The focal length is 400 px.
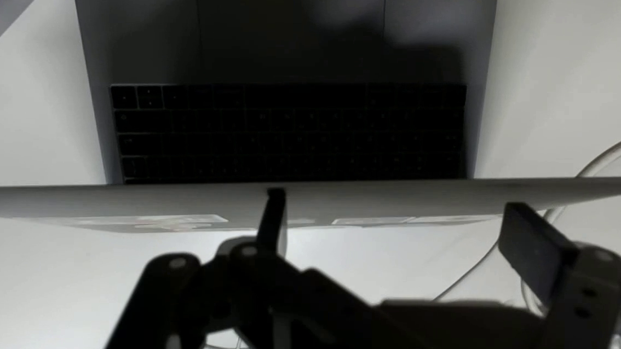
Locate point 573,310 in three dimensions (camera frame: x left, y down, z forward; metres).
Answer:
(-0.056, 0.029, 0.085)

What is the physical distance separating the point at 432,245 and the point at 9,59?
0.375m

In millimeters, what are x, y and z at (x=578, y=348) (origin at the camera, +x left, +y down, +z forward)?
(-49, 32, 72)

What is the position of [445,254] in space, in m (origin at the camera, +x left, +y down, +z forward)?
(-0.126, 0.075, 0.373)

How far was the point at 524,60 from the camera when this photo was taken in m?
0.316

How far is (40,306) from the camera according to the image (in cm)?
37.3

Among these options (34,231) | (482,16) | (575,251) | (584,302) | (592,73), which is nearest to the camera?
(584,302)

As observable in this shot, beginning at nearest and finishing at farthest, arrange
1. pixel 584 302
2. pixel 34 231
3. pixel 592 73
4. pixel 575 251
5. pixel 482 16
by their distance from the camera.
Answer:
pixel 584 302
pixel 575 251
pixel 482 16
pixel 592 73
pixel 34 231

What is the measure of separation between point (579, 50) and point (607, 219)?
0.162 metres

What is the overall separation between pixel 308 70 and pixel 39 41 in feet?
0.653

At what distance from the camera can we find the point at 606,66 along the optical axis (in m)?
0.320

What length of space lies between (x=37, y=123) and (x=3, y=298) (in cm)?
17.0

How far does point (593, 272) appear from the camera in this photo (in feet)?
0.343

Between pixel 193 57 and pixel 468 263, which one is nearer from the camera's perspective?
pixel 193 57

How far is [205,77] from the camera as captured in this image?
1.009 ft

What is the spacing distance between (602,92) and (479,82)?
109 mm

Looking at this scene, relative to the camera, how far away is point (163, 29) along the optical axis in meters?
0.296

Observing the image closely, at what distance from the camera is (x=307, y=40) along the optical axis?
0.301m

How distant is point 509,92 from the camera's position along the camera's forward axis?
324 millimetres

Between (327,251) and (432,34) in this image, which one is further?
(327,251)

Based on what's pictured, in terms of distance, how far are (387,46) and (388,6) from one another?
0.092ft

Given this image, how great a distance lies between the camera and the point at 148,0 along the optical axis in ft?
0.951

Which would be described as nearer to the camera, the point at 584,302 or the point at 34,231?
the point at 584,302
